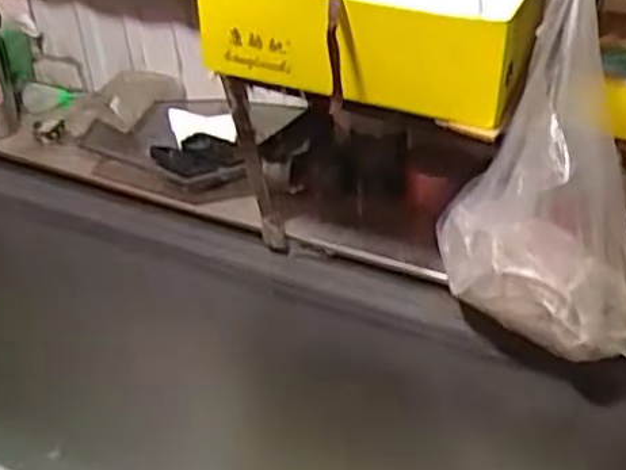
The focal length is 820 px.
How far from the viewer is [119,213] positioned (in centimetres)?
120.7

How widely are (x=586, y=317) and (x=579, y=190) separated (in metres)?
0.132

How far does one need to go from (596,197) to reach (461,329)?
0.788 ft

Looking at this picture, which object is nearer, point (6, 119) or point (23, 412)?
point (23, 412)

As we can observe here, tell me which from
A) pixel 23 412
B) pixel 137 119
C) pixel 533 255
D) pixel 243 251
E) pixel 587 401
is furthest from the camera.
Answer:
pixel 137 119

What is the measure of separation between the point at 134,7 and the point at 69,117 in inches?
7.87

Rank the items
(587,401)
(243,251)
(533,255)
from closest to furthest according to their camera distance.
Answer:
(533,255) < (587,401) < (243,251)

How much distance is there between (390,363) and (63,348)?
1.397 feet

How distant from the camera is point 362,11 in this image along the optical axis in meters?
0.791

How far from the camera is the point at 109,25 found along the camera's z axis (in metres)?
1.364

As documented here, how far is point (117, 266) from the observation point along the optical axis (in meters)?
1.147

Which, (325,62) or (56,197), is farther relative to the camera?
(56,197)

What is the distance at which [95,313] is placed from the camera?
43.25 inches

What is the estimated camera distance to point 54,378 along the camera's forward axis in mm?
1029

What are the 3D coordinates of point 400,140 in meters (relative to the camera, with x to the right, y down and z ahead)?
(0.126, -0.136, 1.169)

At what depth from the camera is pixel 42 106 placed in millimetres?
1420

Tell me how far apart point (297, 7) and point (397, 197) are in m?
0.470

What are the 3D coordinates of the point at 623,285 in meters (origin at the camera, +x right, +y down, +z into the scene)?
(0.328, 0.053, 0.844)

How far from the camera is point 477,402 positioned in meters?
0.893

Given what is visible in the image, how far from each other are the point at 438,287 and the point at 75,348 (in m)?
0.469

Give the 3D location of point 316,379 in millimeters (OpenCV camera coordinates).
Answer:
(4, 167, 942)

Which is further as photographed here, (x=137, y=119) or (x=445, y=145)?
(x=137, y=119)

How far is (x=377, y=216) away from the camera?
4.110ft
